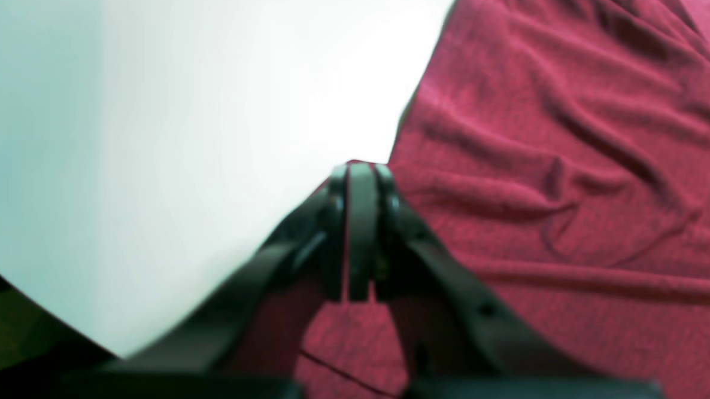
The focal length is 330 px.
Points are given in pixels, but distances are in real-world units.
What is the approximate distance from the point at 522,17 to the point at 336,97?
13.8 centimetres

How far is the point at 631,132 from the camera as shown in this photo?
0.714 feet

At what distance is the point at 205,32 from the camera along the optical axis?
185mm

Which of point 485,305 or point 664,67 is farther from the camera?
point 664,67

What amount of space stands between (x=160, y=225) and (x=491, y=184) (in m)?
0.184

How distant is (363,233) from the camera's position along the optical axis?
0.101m

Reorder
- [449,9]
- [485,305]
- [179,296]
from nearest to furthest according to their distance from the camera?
[485,305] → [179,296] → [449,9]

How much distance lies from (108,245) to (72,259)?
1.8cm

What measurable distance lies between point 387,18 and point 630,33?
0.175 meters

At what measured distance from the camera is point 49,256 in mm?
159

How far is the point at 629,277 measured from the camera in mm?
198

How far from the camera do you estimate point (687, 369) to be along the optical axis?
0.651ft

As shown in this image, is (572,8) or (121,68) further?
(572,8)

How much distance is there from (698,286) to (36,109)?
15.80 inches

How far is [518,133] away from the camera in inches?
8.04

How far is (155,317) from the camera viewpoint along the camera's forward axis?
0.532 feet

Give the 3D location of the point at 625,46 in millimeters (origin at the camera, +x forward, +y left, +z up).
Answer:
(227, -189, 107)

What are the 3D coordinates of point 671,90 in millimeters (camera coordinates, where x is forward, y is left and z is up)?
(227, -223, 77)

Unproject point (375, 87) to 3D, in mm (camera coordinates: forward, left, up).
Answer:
(196, -12, 67)

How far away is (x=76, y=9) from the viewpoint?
0.176 meters

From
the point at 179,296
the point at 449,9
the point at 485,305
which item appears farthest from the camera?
the point at 449,9

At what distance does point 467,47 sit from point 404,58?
0.043 m

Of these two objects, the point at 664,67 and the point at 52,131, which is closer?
the point at 52,131
